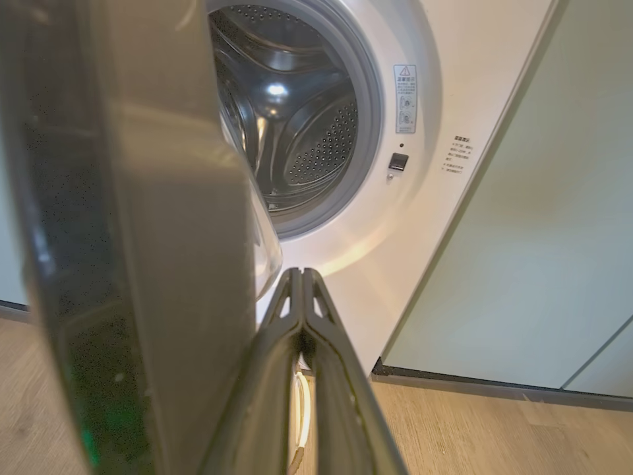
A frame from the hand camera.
[request] Is the spot at pixel 320,69 more than 20cm from where the picture was taken?
[reply] Yes
[request] For this image, is the spot at pixel 621,119 less than 90cm away from the camera?
[reply] Yes
[request] How far off is the spot at pixel 444,427 from whoever took this picture?
[reply] About 66.4cm
[request] Along the viewing direction, how far away is the spot at pixel 282,196?
[reply] About 49.4cm
